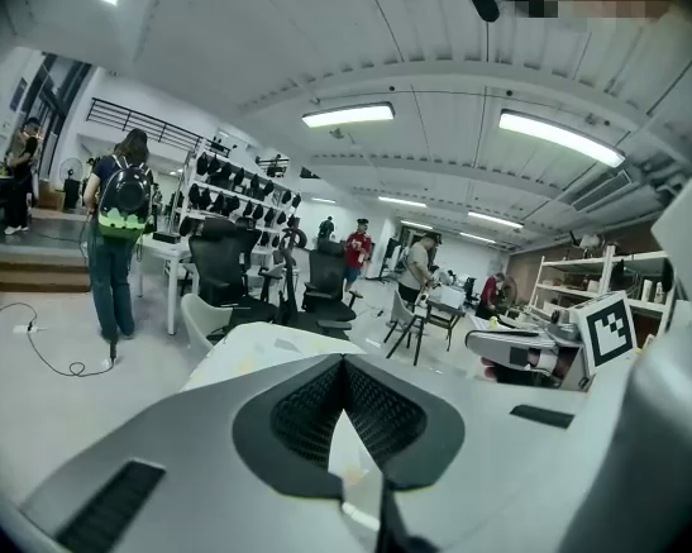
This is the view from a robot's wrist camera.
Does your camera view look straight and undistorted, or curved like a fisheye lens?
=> It looks curved, like a fisheye lens.
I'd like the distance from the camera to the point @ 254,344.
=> 0.69 meters.
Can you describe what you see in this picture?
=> Past a grey gripper with dark textured fingers, I see a large bright workspace with office chairs, tables, shelves and several people standing or working.
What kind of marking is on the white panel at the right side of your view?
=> It has a blocky black-and-white square marker, like a fiducial tag.
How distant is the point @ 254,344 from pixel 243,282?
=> 1.25 meters.
